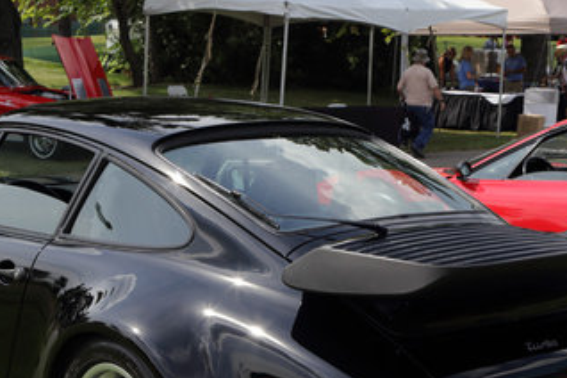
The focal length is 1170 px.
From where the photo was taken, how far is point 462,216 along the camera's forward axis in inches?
172

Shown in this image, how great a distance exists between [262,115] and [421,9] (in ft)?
50.0

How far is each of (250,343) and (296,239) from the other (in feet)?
1.49

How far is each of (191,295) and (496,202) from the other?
4.46m

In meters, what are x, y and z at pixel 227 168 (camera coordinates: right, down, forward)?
(-0.20, -0.07, 4.19)

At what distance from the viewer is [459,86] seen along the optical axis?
2713cm

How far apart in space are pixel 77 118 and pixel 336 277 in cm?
170

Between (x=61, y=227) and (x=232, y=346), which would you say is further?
(x=61, y=227)

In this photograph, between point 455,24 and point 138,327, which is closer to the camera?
point 138,327

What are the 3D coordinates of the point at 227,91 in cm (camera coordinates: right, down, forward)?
(-167, -288, 3482)

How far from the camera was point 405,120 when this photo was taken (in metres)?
18.7

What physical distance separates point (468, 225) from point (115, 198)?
128 cm

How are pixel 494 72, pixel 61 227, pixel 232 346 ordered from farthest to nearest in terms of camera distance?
pixel 494 72 → pixel 61 227 → pixel 232 346

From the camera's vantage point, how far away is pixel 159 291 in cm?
378

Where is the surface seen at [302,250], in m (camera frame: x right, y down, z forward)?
(0.06, 0.20, 3.74)

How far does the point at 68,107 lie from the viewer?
493cm

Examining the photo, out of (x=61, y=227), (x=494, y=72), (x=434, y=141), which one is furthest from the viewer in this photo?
(x=494, y=72)

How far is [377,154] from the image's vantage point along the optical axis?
4.73m

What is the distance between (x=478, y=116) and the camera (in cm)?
2435

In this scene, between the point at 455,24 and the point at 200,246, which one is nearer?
the point at 200,246

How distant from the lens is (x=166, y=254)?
12.9ft

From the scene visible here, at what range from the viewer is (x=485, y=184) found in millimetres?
7958

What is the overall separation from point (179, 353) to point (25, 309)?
874 millimetres
